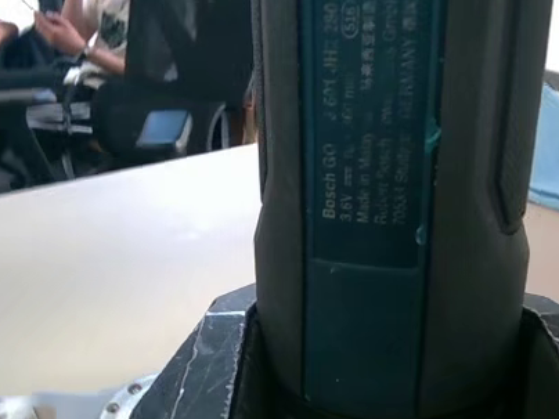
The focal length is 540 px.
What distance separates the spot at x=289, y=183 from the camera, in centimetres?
Roughly 6.3 cm

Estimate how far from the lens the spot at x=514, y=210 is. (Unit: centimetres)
Roughly 6.1 cm

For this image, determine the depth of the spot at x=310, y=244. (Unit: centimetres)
Roughly 6.4 cm

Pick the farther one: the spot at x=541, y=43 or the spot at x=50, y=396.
The spot at x=50, y=396

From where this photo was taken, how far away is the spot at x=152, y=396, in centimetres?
Roughly 6.5 cm

